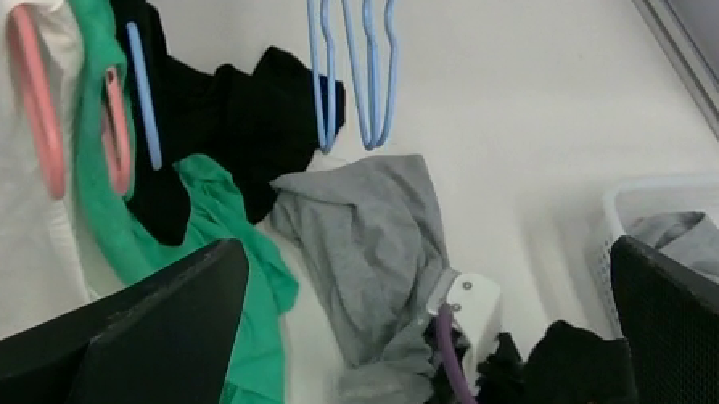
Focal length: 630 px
the white garment at (18, 274) vs the green garment at (254, 380) gripper proximity = white garment
